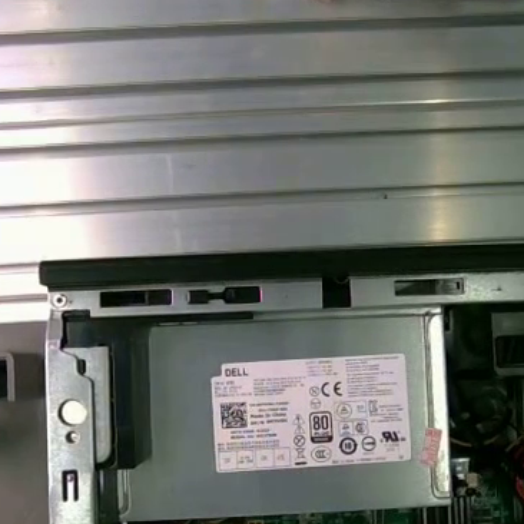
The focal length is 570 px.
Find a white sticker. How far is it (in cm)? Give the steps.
Position in the image: (321, 411)
Endpoints: (214, 418), (407, 408)
Size in pixels = √((407 - 214)² + (418 - 408)²) = 193 px
True size ≈ 7.6 cm
Distance from the camera = focal length × true size / size in pixels = 570 × 7.6 / 193 = 22.4 cm
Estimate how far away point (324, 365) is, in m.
0.224
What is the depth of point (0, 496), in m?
0.370
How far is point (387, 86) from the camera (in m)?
0.391
